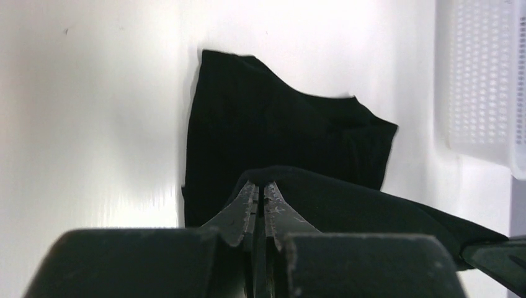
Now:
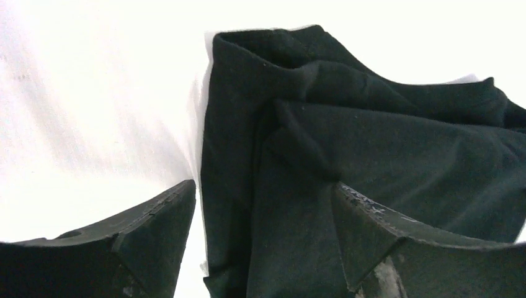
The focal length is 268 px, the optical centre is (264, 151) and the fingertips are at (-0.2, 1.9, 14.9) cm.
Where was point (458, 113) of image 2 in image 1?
[340, 116]
